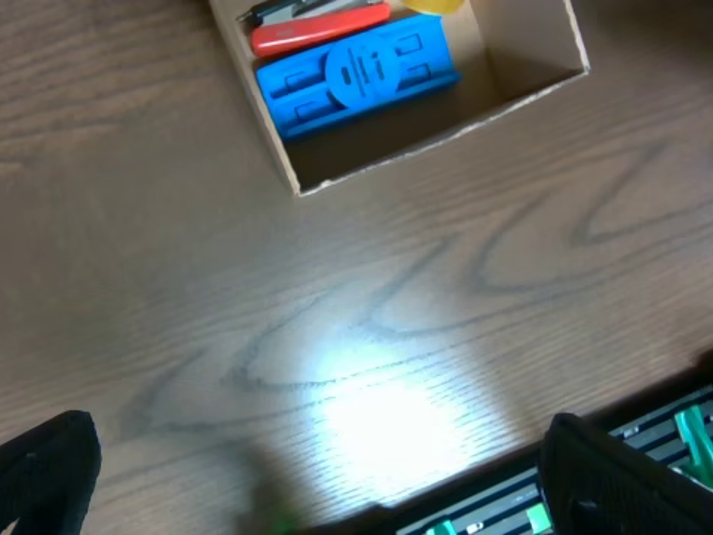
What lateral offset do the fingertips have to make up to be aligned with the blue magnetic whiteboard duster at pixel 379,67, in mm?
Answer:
45 right
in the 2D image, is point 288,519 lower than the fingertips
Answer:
yes
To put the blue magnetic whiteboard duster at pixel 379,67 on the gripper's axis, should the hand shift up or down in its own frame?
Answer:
up
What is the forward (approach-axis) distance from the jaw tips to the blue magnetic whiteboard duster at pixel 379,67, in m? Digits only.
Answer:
0.297
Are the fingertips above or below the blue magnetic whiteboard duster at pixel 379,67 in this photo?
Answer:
below
